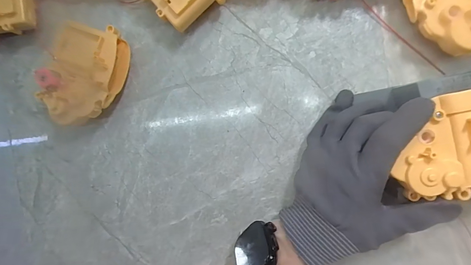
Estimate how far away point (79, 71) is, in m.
0.249
